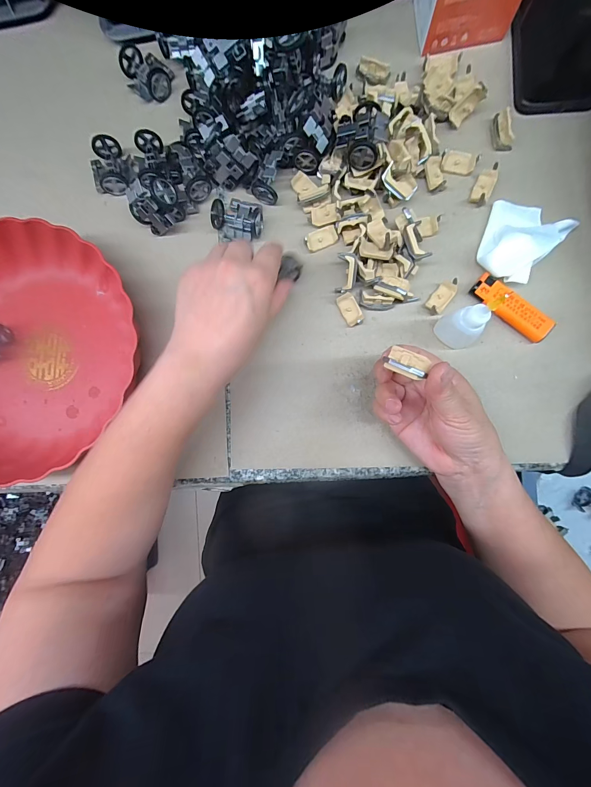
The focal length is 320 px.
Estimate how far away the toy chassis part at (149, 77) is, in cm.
34.6
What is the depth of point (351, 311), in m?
0.311
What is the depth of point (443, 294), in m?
0.300
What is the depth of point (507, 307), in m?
0.296
